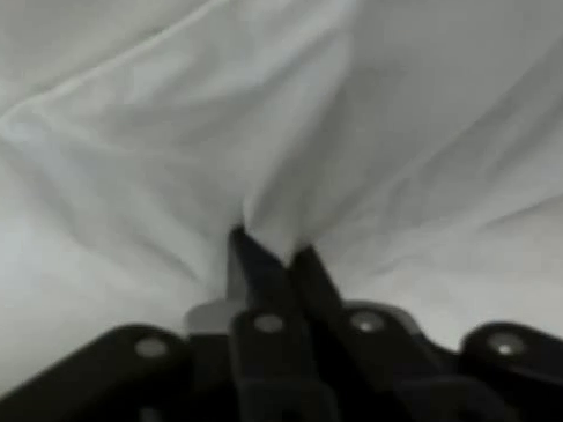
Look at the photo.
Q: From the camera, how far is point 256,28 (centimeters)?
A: 14.4
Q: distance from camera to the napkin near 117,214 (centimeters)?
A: 16.0
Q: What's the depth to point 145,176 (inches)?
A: 6.2
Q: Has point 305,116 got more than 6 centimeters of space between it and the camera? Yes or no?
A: Yes.
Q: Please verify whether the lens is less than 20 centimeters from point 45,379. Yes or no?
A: Yes.
